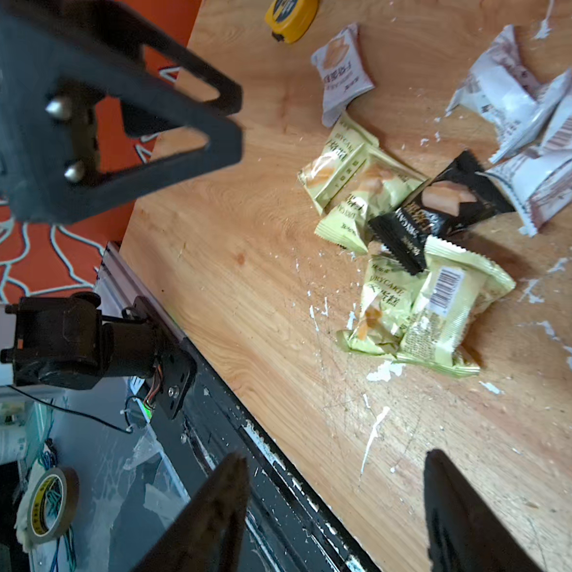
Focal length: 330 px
Q1. With only the camera's flash as light, would the yellow tape measure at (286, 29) receive more flash light than the black packet at (464, 198)?
A1. no

Q2. Sorting by position in the frame with the lowest in the image listed first, which of the black packet at (464, 198) or the yellow tape measure comes first?
A2. the black packet

Q3. Stretching a string straight from the camera to each, which of the black packet at (464, 198) or the yellow tape measure needs more string?
A3. the yellow tape measure

Q4. Would a small move of the gripper to the camera's right take it farther from the yellow tape measure?
A4. yes

Q5. To carry the yellow tape measure over to the black packet at (464, 198), should the arm head toward the left side of the frame?
A5. no

Q6. If the gripper must move away from the black packet at (464, 198), should it shift right or left in this view?
A6. left

